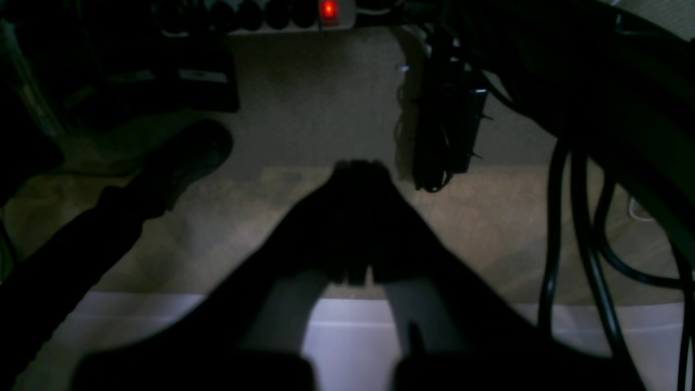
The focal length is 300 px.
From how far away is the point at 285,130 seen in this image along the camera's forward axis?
19.96 inches

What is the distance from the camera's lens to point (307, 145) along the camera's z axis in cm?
52.4

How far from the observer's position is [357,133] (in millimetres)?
503

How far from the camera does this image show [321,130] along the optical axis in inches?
19.82
